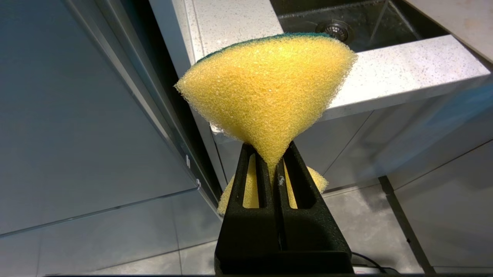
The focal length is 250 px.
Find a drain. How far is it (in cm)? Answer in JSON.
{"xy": [332, 27], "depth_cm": 79.3}
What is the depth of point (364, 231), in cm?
104.7
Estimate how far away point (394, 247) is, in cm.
101.4
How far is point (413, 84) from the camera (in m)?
0.406
